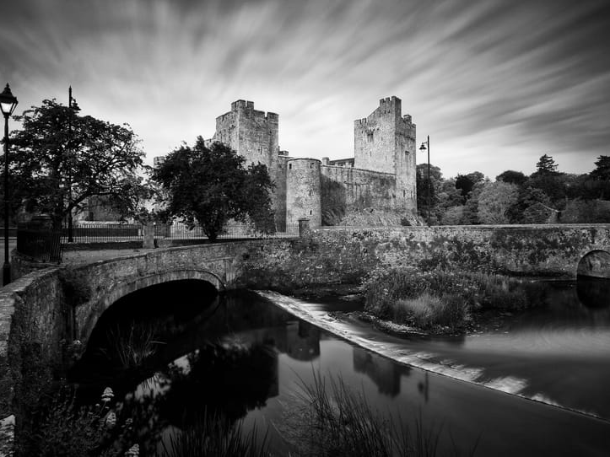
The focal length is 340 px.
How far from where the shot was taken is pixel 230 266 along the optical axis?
60.1ft

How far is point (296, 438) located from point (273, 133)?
2900 cm

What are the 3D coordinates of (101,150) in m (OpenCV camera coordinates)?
(-7.67, -2.95, 12.70)

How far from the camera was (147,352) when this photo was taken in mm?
9794

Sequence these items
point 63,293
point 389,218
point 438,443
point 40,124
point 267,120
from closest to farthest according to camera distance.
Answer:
point 438,443 → point 63,293 → point 40,124 → point 267,120 → point 389,218

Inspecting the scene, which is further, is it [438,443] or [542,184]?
[542,184]

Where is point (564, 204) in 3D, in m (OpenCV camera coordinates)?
(31.23, -2.91, 42.27)

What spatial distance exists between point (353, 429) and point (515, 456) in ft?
11.0

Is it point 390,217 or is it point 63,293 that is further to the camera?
point 390,217

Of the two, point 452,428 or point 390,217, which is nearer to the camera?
point 452,428

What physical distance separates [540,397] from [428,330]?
4504 millimetres

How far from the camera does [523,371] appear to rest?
381 inches

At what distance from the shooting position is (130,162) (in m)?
13.5

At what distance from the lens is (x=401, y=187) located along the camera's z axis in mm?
42105

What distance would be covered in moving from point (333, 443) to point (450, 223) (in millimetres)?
43252

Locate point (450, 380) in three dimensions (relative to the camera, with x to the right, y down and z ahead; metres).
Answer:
(3.77, 3.96, 9.02)

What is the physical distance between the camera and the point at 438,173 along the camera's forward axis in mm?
64872

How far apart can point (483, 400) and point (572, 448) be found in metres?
1.81

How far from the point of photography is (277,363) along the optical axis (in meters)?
10.4

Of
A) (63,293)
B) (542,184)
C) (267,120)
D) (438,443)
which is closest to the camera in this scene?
(438,443)

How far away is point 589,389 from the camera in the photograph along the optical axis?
345 inches

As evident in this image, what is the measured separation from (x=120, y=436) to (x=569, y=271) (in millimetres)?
25600

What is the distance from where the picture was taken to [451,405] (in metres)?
7.79
